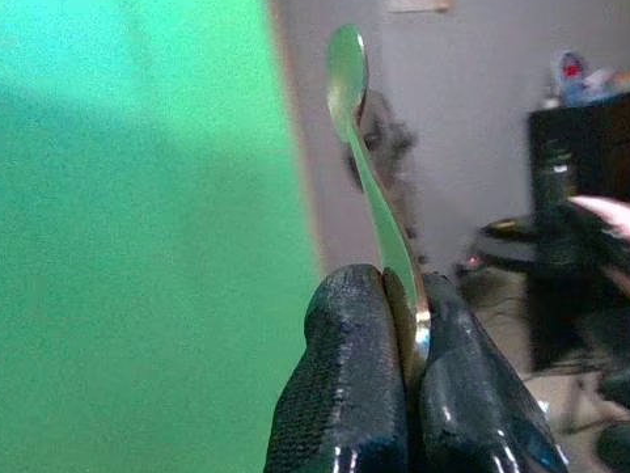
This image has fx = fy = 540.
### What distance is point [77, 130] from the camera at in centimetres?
Close to 30.2 centimeters.

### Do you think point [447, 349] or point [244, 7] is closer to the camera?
It looks like point [447, 349] is nearer.

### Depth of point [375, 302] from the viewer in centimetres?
The depth is 7.7 centimeters.

